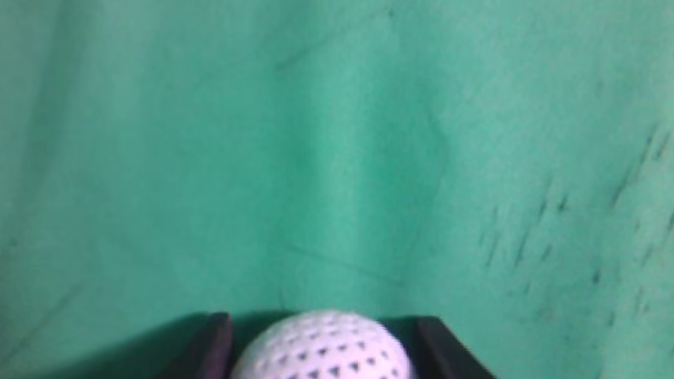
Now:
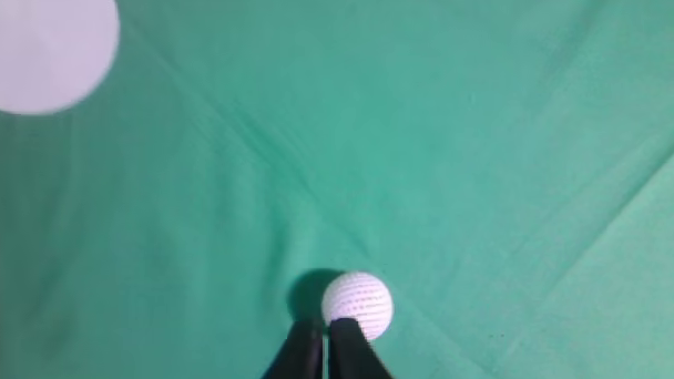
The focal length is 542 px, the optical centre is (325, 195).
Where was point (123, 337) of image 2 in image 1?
out of view
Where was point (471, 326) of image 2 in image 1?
out of view
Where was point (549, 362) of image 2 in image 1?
out of view
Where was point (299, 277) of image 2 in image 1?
out of view
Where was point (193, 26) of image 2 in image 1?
out of view
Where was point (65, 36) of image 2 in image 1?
out of view
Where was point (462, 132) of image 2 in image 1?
out of view
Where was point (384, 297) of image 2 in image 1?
out of view
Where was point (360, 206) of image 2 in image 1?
out of view
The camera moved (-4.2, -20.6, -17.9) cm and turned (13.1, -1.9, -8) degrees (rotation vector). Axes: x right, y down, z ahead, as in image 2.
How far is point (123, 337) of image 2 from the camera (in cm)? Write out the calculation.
In image 1: out of view, so can't triangulate
Depth by eye ≈ 34.6 cm
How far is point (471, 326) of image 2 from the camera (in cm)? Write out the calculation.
In image 1: out of view, so can't triangulate
Depth by eye ≈ 33.4 cm
